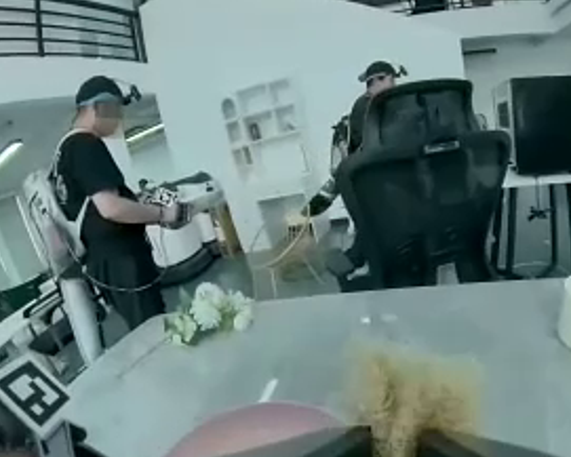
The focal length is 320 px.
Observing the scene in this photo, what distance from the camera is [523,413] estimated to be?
251 mm

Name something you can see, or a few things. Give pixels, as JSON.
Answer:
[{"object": "plate", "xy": [239, 434]}]

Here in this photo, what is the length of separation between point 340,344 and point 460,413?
0.456 meters

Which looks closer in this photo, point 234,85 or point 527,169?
point 527,169

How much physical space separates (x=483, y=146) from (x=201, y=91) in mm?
3727

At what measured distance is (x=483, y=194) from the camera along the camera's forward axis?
2.593ft

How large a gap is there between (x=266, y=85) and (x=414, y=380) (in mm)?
3862

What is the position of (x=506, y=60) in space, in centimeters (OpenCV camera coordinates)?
(306.3, -269.6, 374.9)

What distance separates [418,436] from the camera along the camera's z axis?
0.083 metres

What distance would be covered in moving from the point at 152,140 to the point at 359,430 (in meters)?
5.066

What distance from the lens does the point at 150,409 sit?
20.06 inches

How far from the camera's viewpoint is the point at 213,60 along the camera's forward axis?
3686 mm

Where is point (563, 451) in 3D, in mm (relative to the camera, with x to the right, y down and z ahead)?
(265, 228, 186)

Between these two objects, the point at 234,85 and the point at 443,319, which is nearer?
the point at 443,319

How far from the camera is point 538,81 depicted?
106.6 cm

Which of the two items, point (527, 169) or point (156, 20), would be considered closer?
point (527, 169)

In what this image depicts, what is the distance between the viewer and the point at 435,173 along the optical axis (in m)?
0.748

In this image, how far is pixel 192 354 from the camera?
64.5cm
